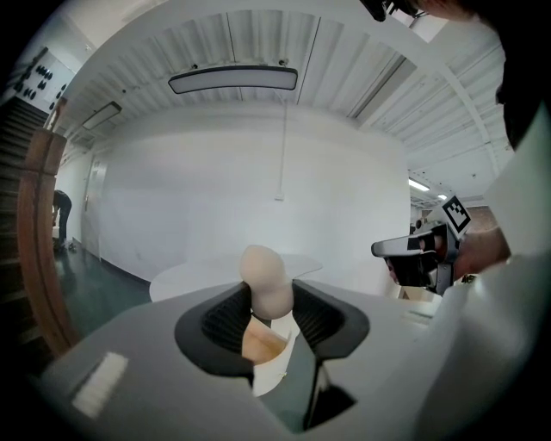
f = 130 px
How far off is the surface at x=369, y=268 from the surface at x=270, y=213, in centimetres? The distance is about 146.0 centimetres.
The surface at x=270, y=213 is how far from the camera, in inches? Depth: 52.6 inches.
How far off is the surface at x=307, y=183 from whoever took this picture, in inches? Roughly 53.8 inches from the viewpoint.
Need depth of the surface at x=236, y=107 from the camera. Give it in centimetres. The depth is 135.3 centimetres.
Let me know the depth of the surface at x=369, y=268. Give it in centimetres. Roughly 139.7 centimetres.
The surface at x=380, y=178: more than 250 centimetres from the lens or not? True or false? False.
